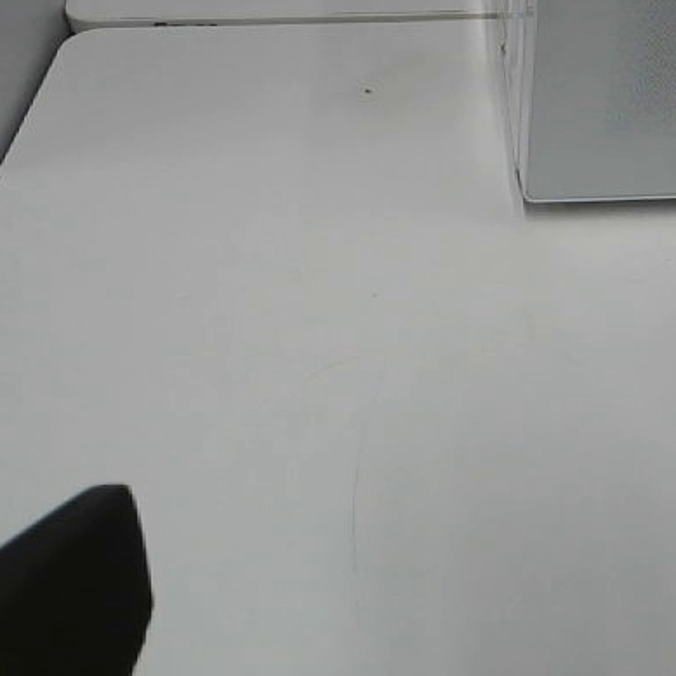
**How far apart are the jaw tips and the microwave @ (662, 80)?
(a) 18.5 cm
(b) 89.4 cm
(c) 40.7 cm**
c

